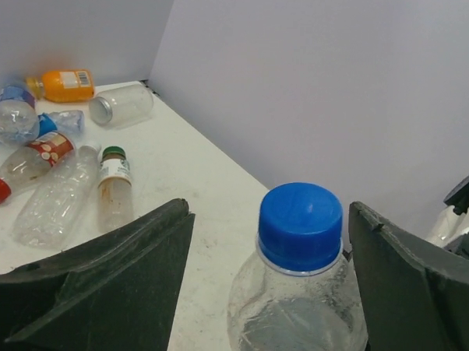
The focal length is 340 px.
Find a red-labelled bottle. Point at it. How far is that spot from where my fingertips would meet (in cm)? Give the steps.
Where the fingertips would meet: at (267, 206), depth ≈ 14.9 cm
Red-labelled bottle: at (37, 156), depth ≈ 52.0 cm
Ahead = object depth − fingertip depth = 52.0 − 14.9 = 37.1 cm
Right of the fingertips ≈ -37.3 cm
Down from the fingertips ≈ -3.5 cm
Straight-line distance = √(ahead² + right² + down²) = √(37.1² + (-37.3)² + (-3.5)²) = 52.7 cm
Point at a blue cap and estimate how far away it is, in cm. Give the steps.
Location: (301, 219)
Edge pixels: (300, 183), (300, 271)
Apparent size = 271 − 183 = 88 px
Physical size ≈ 3.3 cm
Depth = focal length × physical size / apparent size = 340 × 3.3 / 88 = 12.8 cm
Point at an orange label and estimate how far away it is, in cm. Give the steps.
Location: (53, 145)
Edge pixels: (40, 156), (62, 134)
Apparent size = √((62 − 40)² + (156 − 134)²) = 31 px
Physical size ≈ 5.3 cm
Depth = focal length × physical size / apparent size = 340 × 5.3 / 31 = 58.1 cm
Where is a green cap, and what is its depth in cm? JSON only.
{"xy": [114, 149], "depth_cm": 62.1}
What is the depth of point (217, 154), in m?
0.839
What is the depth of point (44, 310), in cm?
6.1
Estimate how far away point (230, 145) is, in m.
0.909
